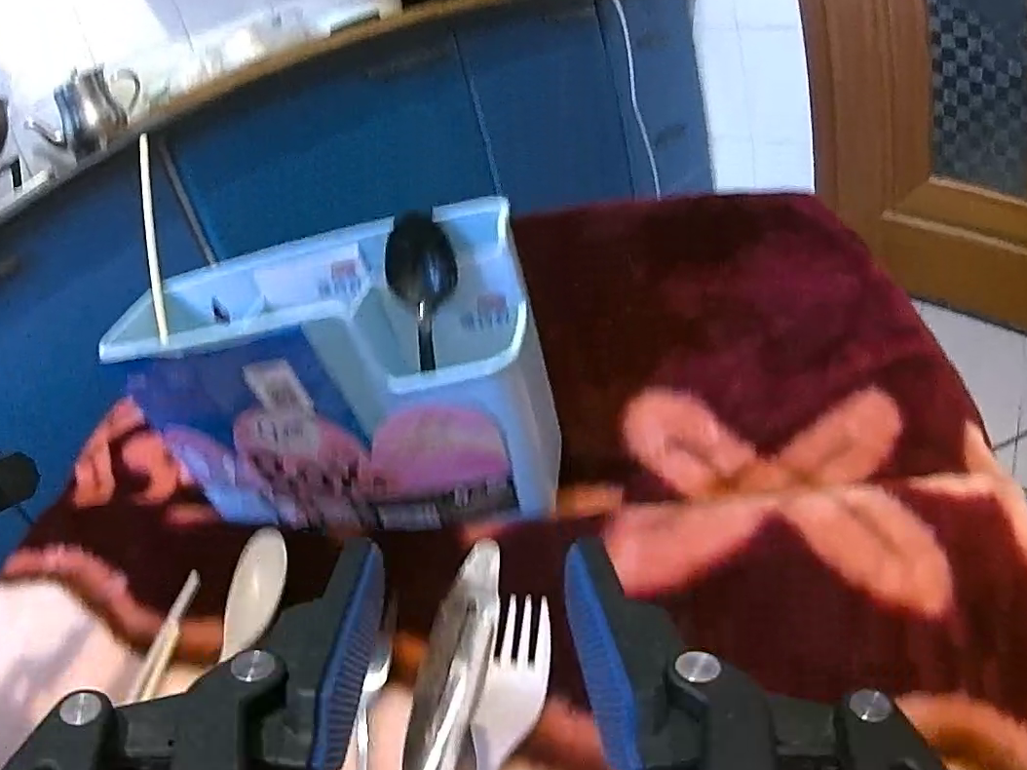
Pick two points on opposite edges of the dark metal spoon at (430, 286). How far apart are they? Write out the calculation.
True size ≈ 2.5 cm
Edges: (399, 299), (458, 275)
Size in pixels = √((458 - 399)² + (299 - 275)²) = 64 px
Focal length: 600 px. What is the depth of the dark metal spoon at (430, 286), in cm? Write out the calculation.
Depth = focal length × true size / size in pixels = 600 × 2.5 / 64 = 23.4 cm
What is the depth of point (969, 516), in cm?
17.2
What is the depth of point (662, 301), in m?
0.347
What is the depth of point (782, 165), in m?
1.257
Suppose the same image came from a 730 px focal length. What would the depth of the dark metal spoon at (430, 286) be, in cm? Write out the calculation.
Depth = focal length × true size / size in pixels = 730 × 2.5 / 64 = 28.5 cm
